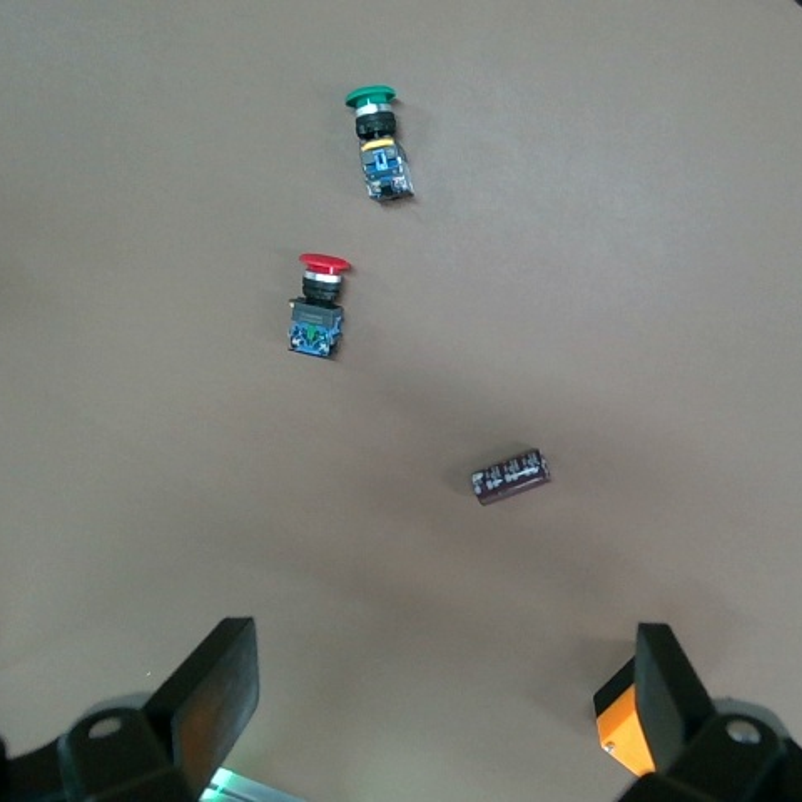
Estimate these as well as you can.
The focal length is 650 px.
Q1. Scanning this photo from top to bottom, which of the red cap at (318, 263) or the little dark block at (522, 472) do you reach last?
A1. The little dark block.

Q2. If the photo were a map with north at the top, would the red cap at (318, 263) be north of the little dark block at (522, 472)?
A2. Yes.

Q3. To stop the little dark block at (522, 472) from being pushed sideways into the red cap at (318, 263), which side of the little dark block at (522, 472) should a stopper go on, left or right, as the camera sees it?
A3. Left.

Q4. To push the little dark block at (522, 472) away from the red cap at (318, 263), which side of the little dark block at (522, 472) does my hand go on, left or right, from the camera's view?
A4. Left.

